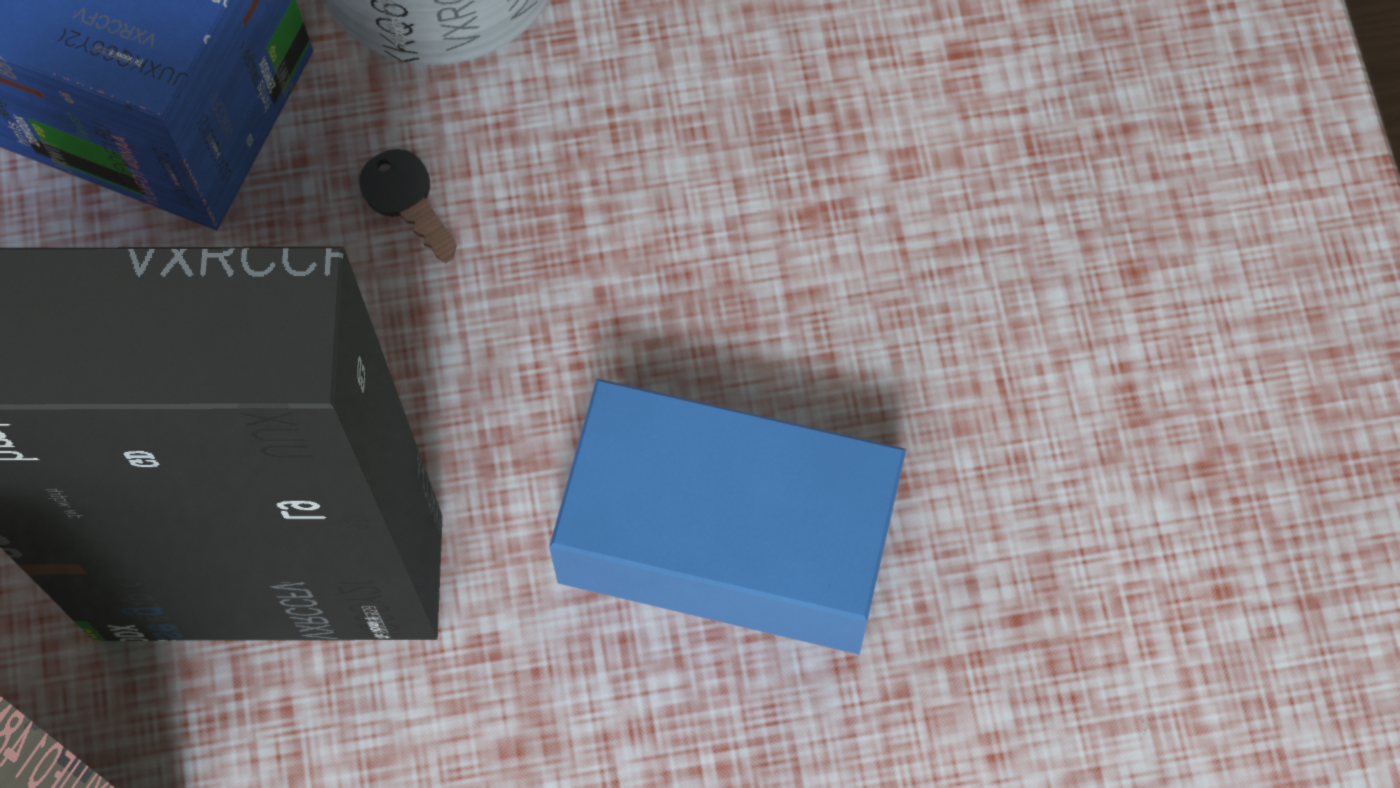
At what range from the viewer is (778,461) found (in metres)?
0.618

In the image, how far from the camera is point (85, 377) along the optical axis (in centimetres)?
46.9

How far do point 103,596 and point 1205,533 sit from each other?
30.1 cm

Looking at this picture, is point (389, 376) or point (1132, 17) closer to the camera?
point (389, 376)

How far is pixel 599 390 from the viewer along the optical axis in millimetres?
626

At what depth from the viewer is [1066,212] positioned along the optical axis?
0.684m

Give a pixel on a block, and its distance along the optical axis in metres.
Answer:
[726,515], 0.613 metres

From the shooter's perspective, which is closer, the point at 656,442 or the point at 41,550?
the point at 41,550

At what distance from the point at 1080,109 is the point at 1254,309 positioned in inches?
3.17

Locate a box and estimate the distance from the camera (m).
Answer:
(210, 447), 0.490 m

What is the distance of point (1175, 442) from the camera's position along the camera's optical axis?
658 millimetres

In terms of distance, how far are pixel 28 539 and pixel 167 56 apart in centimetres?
14.6

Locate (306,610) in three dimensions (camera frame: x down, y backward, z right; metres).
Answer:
(0.057, -0.610, -0.104)

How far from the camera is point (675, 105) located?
2.290 ft

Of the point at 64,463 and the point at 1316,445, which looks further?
the point at 1316,445

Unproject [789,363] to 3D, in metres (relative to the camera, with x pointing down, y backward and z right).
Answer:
(-0.009, -0.668, 0.026)

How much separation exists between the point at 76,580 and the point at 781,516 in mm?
182

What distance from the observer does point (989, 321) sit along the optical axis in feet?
2.205

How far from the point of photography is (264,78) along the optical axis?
2.215 feet
